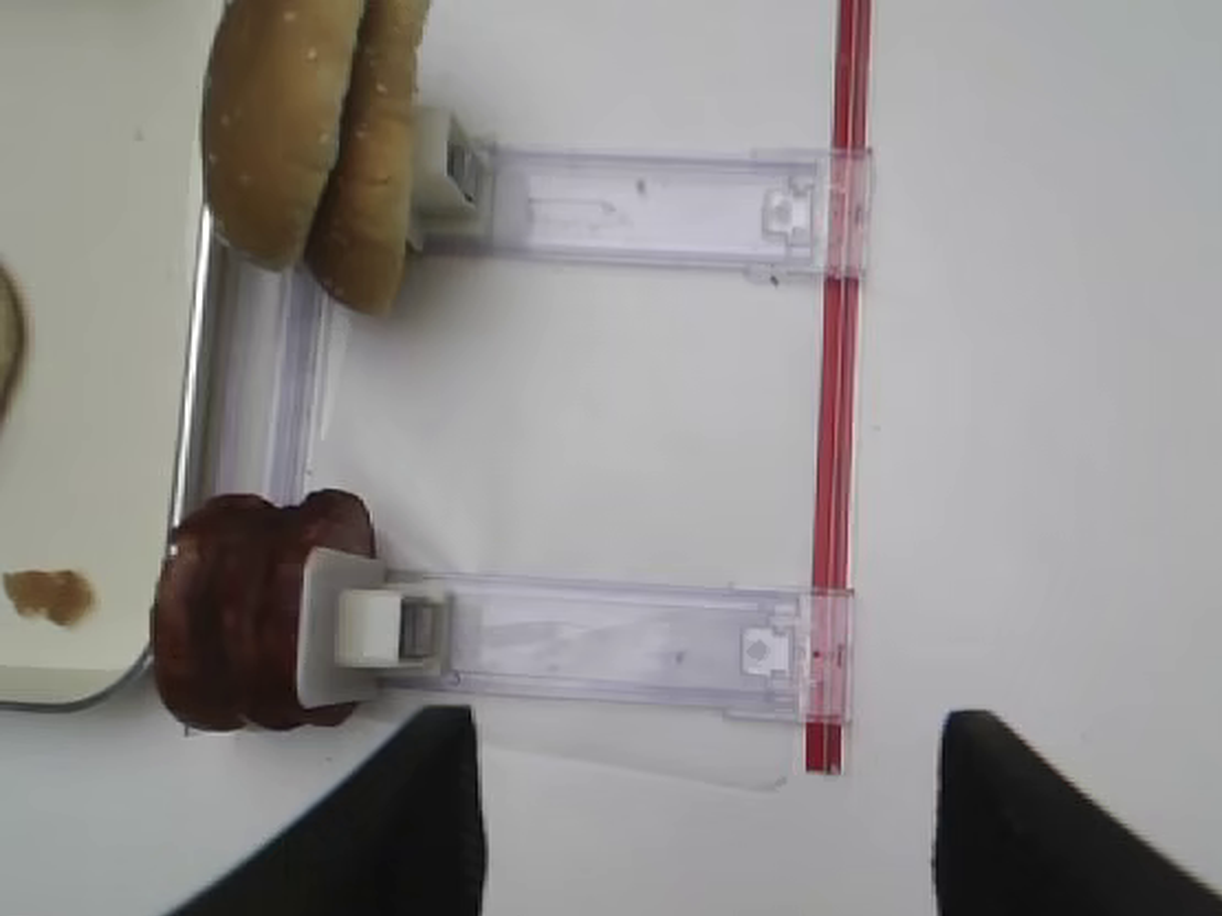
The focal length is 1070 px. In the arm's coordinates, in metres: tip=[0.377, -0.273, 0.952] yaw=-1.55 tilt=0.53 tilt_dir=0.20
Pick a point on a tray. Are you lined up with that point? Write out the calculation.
Tray: at (104, 236)
Going straight down, the gripper lands at: (771, 705)
Gap right in the image ≈ -0.203 m
Gap up in the image ≈ 0.139 m
Image right, in the arm's axes = (cos(yaw), sin(yaw)) = (cos(-1.55), sin(-1.55)) = (0.021, -1.000)
Image up, in the arm's axes = (-sin(yaw), cos(yaw)) = (1.000, 0.021)
Move = gap right * image right + gap up * image up = -0.203 * (0.021, -1.000) + 0.139 * (1.000, 0.021) = (0.135, 0.206) m
Target = tip + move = (0.377, -0.273) + (0.135, 0.206) = (0.512, -0.067) m
Distance to move = sqrt(0.135^2 + 0.206^2) = 0.246 m
Lined up (within 0.02 m)? 0.246 >= 0.02, so no
